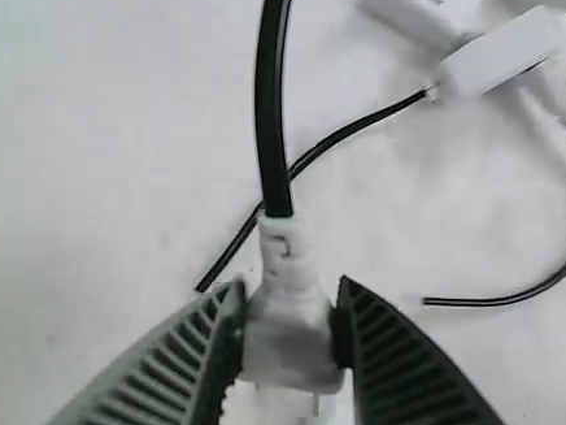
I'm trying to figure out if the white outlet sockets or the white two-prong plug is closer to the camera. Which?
When the white outlet sockets and the white two-prong plug are compared by distance to the camera, the closer is the white two-prong plug.

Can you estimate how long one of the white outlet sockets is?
Based on the photo, the length of one of the white outlet sockets is estimated at 2 inches.

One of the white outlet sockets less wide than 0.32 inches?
No.

